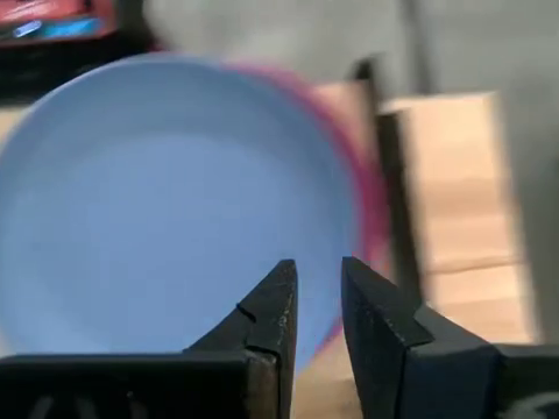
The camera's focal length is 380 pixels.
How far away from the viewer does the magenta plate near [366, 199] sit, in inches? Roughly is fine.
Answer:
The magenta plate near [366, 199] has a depth from the camera of 9 inches.
How far away from the viewer does the point at [111, 182] sit, in inches? Roughly is fine.
Answer:
The point at [111, 182] has a depth from the camera of 9 inches.
How far away from the viewer does the point at [363, 134] sit, in inches? Roughly is fine.
Answer:
The point at [363, 134] has a depth from the camera of 10 inches.
How far away from the viewer does the point at [324, 179] sit, in inches? Roughly is fine.
Answer:
The point at [324, 179] has a depth from the camera of 9 inches.
How far away from the viewer does the point at [402, 91] sit, in inches? Roughly is fine.
Answer:
The point at [402, 91] has a depth from the camera of 53 inches.
How far away from the viewer does the point at [376, 23] sit, in inches? Roughly is fine.
Answer:
The point at [376, 23] has a depth from the camera of 54 inches.
